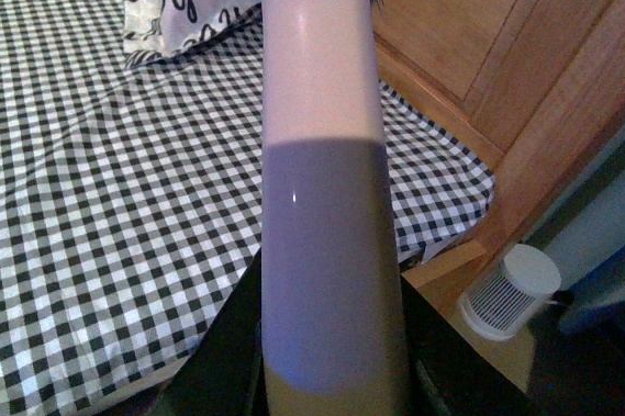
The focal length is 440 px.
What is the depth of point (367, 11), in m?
0.092
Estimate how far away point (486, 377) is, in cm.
6.3
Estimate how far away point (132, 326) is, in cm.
36.7
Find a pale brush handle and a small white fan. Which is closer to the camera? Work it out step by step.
Pale brush handle: pixel (317, 112), depth: about 7.9 cm
Small white fan: pixel (510, 292), depth: about 79.0 cm
Depths: 7.9 < 79.0
Answer: pale brush handle
